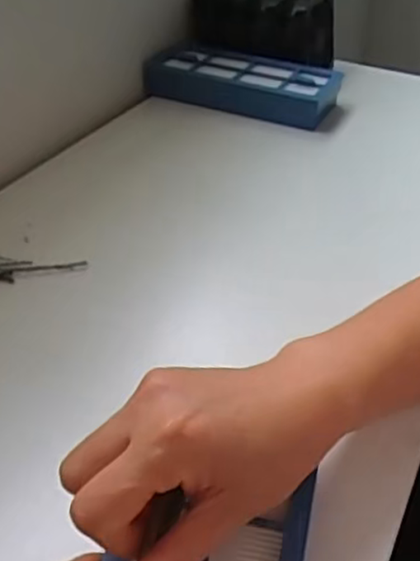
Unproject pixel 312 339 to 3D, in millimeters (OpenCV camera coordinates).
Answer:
(54, 31, 329)

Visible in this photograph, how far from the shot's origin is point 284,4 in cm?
71.0

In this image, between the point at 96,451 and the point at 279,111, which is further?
the point at 279,111

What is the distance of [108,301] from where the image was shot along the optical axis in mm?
476

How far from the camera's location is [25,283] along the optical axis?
18.50 inches

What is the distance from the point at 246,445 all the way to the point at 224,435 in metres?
0.010

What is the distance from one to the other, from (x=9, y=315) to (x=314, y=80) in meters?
0.415

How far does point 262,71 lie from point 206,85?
66 millimetres

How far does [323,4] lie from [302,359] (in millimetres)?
556

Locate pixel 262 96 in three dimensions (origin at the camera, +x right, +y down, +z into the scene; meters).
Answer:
(0.057, -0.197, 0.671)

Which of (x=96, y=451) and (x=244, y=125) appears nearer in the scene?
(x=96, y=451)

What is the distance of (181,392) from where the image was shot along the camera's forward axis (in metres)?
0.270

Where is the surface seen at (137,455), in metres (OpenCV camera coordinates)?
(-0.028, 0.068, 0.253)

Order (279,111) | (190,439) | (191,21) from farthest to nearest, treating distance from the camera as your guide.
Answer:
(191,21) > (279,111) > (190,439)

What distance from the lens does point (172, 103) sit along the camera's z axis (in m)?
0.701

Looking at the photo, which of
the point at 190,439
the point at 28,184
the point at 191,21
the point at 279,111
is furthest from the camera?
the point at 191,21

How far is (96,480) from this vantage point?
0.833 feet

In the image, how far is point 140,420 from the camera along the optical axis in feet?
0.866

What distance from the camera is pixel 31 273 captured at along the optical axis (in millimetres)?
475

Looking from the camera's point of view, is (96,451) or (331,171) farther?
(331,171)

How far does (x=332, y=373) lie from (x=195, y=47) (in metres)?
0.535

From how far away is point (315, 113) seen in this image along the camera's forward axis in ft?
2.138

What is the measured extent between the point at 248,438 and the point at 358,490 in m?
0.113
